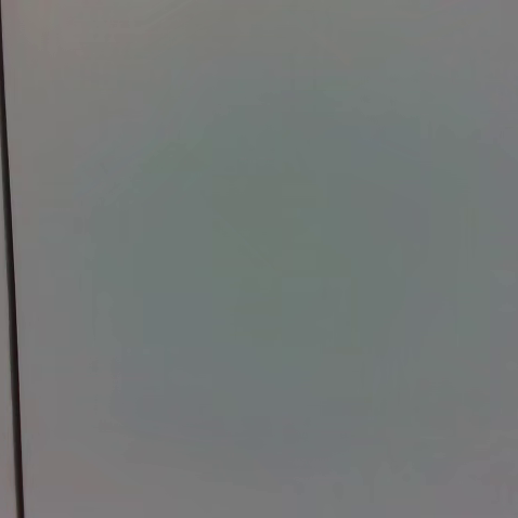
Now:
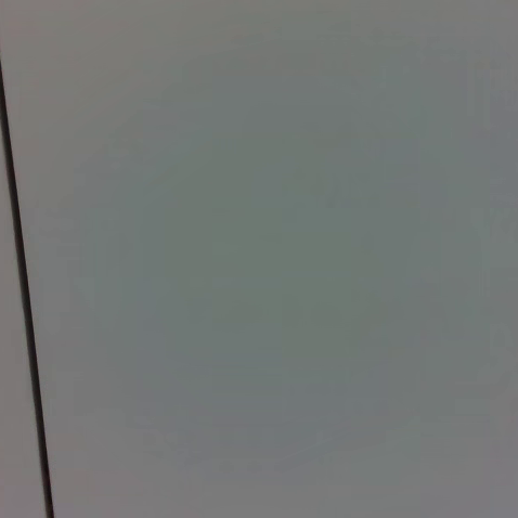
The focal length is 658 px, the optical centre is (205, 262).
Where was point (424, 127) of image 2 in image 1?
[404, 236]
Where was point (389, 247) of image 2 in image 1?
[369, 351]
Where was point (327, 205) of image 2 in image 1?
[310, 307]
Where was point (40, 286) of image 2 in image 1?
[26, 375]
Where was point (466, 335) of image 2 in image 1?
[444, 442]
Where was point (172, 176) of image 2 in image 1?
[161, 272]
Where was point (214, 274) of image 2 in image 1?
[197, 370]
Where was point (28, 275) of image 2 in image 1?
[15, 364]
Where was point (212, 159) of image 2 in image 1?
[200, 258]
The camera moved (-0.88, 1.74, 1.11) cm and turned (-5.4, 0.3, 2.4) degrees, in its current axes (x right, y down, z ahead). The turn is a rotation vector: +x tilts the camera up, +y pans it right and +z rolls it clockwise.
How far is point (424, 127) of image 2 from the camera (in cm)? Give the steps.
Match in image 1: (404, 236)
Lens distortion: small
Corrected for the turn = (404, 236) rotated by (5.4, -0.3, -2.4) degrees = (399, 165)
Disparity in y = 165 - 127 = 38 px
Pixels from centre = 165 - 262 = -97 px
Depth = (focal length * move down - pixels from centre * move ahead) / disparity = (658 * 1.74 - (-97) * 1.11) / 38 = (1144.92 - (-107.67)) / 38 = 1252.59 / 38 = 33.0 cm
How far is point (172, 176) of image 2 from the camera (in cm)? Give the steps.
Match in image 1: (161, 272)
Lens distortion: small
Corrected for the turn = (161, 272) rotated by (5.4, -0.3, -2.4) degrees = (157, 212)
Disparity in y = 212 - 176 = 36 px
Pixels from centre = 212 - 262 = -50 px
Depth = (focal length * move down - pixels from centre * move ahead) / disparity = (658 * 1.74 - (-50) * 1.11) / 36 = (1144.92 - (-55.5)) / 36 = 1200.42 / 36 = 33.3 cm
